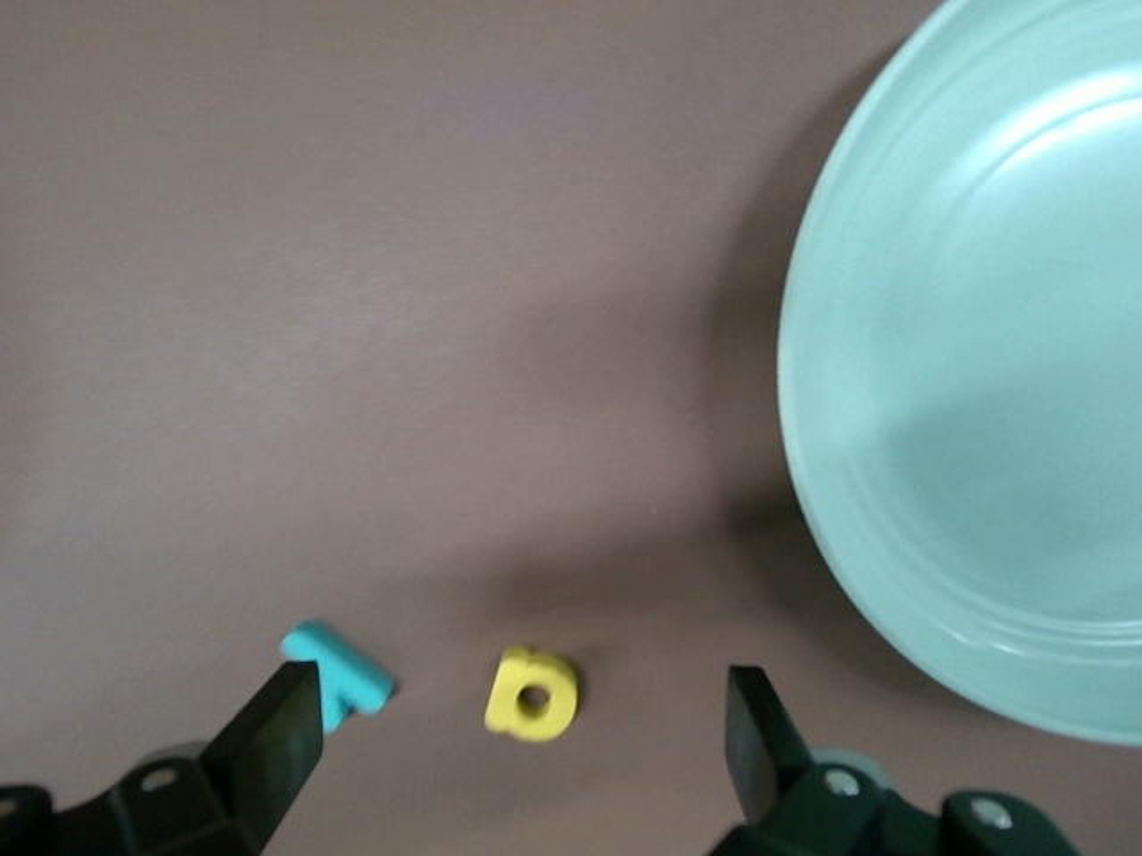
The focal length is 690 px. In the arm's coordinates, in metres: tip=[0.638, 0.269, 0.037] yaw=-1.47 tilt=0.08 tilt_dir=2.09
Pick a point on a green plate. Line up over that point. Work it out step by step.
Green plate: pixel (984, 395)
Going straight down, the gripper lands at: (547, 613)
Gap right in the image ≈ 0.116 m
Gap up in the image ≈ 0.065 m
Image right, in the arm's axes = (cos(yaw), sin(yaw)) = (cos(-1.47), sin(-1.47)) = (0.101, -0.995)
Image up, in the arm's axes = (-sin(yaw), cos(yaw)) = (0.995, 0.101)
Move = gap right * image right + gap up * image up = 0.116 * (0.101, -0.995) + 0.065 * (0.995, 0.101) = (0.076, -0.109) m
Target = tip + move = (0.638, 0.269) + (0.076, -0.109) = (0.714, 0.160) m
Distance to move = sqrt(0.076^2 + (-0.109)^2) = 0.133 m
Lined up before moving (within 0.02 m)? 0.133 >= 0.02, so no
